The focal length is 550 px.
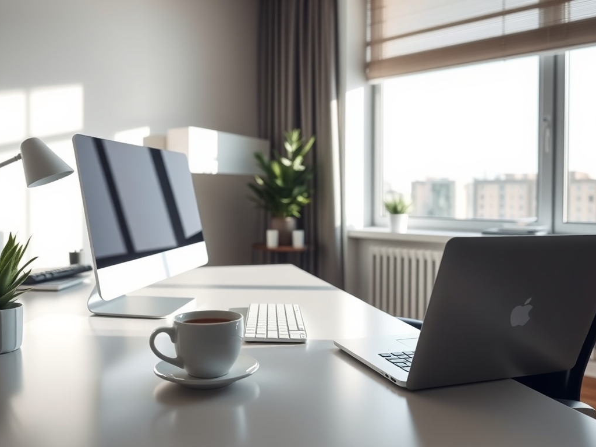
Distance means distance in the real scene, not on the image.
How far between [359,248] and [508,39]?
1.50 m

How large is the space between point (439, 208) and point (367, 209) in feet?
1.60

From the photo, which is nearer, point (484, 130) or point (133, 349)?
point (133, 349)

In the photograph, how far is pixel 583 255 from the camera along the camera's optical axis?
0.81 meters

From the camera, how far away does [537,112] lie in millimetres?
3083

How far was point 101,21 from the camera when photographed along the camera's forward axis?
9.47 feet

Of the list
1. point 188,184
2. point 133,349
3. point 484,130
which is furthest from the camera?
point 484,130

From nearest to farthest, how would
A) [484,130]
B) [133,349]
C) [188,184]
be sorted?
[133,349], [188,184], [484,130]

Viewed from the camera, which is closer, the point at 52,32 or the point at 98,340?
the point at 98,340

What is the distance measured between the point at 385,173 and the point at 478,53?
0.98 meters

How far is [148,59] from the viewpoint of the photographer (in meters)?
3.16

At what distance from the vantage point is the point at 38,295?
4.96ft

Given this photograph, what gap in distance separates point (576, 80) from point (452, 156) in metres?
0.79

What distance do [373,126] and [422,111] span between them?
0.36 m

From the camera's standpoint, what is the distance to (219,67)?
363cm

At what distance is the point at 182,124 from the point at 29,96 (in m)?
0.98

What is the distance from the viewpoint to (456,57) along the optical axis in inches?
127

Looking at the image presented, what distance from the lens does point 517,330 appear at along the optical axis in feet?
2.67

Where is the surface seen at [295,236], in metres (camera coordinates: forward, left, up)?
(3.39, 0.02, -0.08)

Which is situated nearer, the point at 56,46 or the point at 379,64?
the point at 56,46

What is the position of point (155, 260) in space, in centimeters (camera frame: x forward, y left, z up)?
(133, 35, -9)

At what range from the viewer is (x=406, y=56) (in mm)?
3438

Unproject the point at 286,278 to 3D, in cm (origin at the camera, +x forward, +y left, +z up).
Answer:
(181, 4, -18)
